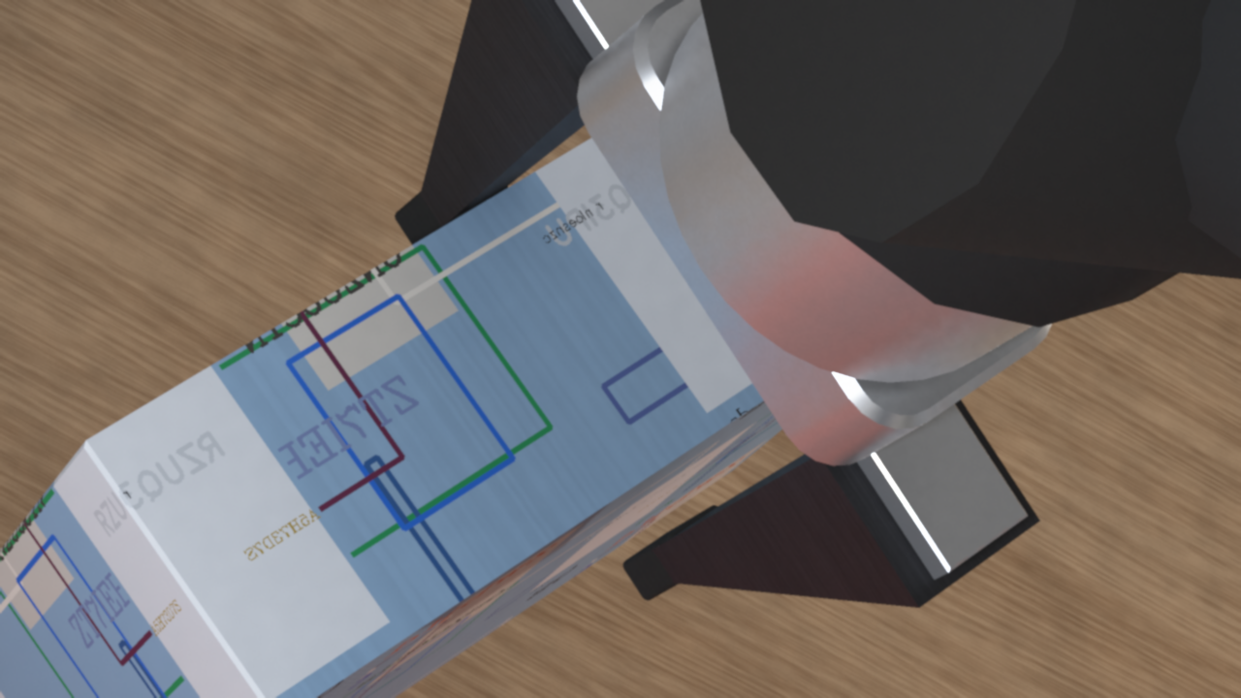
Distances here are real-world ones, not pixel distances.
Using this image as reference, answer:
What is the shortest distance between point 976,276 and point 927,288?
11 mm

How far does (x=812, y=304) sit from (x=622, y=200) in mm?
138

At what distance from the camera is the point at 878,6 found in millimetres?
553

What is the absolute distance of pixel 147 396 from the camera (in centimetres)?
221.4

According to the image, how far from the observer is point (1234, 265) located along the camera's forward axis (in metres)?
0.569

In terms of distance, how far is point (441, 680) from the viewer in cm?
220.3

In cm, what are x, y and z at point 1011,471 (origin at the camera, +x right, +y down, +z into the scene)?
(23.7, 7.4, 247.1)

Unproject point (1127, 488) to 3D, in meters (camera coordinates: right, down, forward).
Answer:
(0.311, 0.085, 2.507)

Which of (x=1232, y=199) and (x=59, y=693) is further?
(x=59, y=693)

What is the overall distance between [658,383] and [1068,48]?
26.3 cm

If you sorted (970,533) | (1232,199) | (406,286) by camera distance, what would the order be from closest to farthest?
(1232,199)
(970,533)
(406,286)

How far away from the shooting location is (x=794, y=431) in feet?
2.254

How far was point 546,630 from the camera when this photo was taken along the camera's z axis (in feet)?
7.388

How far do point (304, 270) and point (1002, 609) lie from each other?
461 mm

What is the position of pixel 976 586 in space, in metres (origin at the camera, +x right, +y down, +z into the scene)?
(0.210, 0.140, 2.410)

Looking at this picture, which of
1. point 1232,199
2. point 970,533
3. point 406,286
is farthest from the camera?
point 406,286

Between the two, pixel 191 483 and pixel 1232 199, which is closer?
pixel 1232 199

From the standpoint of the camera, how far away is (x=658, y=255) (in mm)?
778

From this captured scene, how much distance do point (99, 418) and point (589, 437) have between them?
4.792 feet

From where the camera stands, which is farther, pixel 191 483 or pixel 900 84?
pixel 191 483

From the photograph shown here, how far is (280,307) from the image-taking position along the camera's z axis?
2287 mm

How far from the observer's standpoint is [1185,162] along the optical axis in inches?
21.04

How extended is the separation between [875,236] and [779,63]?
38 mm
